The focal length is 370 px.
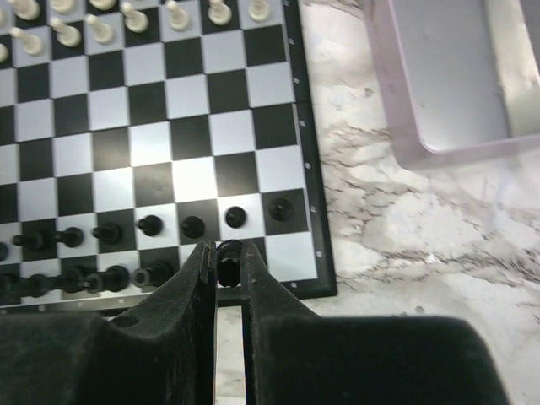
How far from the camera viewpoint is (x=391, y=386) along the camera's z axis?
0.030 meters

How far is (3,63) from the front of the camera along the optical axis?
28.5 centimetres

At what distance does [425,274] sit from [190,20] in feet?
0.859

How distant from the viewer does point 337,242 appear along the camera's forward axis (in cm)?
27.7

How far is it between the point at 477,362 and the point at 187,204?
0.248 m

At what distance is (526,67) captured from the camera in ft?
0.932

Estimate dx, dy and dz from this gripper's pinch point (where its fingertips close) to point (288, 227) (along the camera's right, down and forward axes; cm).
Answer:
(2.9, -0.2, 11.5)

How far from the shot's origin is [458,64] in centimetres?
28.8

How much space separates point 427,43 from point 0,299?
0.384 m

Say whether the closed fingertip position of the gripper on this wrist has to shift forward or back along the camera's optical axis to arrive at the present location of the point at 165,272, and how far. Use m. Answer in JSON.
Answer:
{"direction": "forward", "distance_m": 0.106}

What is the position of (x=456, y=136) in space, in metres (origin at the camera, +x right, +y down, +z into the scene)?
(0.138, -0.049, 0.283)

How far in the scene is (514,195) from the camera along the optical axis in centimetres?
27.7

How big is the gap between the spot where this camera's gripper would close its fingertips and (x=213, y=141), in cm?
14.2

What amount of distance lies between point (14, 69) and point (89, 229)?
0.492 ft

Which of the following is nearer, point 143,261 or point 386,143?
point 143,261

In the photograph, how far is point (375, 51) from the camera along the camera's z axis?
0.925 feet

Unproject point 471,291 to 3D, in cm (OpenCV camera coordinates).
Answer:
(14.3, 6.4, 27.0)

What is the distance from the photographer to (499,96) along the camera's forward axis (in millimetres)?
284

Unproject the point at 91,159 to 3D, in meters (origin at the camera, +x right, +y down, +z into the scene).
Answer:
(-0.138, -0.034, 0.273)

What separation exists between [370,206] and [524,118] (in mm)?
129

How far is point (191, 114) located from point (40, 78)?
131 millimetres

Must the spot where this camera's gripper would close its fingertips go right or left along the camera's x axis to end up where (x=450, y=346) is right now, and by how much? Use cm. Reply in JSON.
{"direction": "right", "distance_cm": 3.2}

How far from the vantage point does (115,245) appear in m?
0.265

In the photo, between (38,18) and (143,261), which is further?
(38,18)
